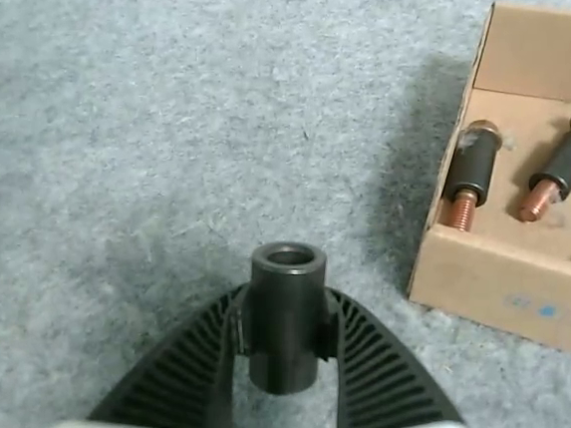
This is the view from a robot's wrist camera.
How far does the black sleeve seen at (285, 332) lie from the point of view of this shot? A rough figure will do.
Approximately 4 inches.
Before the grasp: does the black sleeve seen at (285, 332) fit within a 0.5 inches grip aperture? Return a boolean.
False
